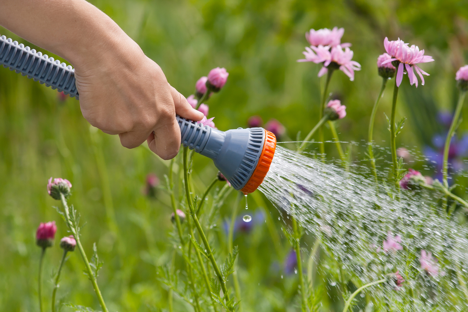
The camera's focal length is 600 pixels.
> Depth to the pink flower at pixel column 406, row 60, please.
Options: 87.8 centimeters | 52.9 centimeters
52.9 centimeters
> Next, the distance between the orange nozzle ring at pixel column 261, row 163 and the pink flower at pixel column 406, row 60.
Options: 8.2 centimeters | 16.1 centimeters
16.1 centimeters
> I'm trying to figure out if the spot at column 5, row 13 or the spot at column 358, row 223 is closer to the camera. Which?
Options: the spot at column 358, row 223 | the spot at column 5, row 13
the spot at column 5, row 13
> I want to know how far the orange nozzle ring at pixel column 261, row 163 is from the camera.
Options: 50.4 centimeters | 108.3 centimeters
50.4 centimeters
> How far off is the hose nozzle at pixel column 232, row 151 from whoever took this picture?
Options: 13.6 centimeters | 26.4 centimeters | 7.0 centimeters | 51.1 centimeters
51.1 centimeters
